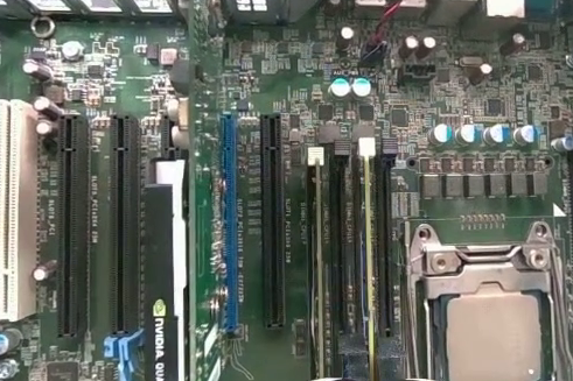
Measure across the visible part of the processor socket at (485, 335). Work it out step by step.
Actual size ≈ 4.4 cm
Edge pixels: (446, 338), (540, 332)
Apparent size = sqrt((540 - 446)^2 + (338 - 332)^2) = 94 px
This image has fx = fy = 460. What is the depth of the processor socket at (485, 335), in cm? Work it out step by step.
Depth = focal length * actual size / apparent size = 460 * 4.4 / 94 = 21.5 cm
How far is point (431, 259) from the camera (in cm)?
20.4
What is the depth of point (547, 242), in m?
0.214
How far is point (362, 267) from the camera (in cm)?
19.3
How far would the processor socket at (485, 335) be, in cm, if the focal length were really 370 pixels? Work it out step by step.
Depth = focal length * actual size / apparent size = 370 * 4.4 / 94 = 17.3 cm
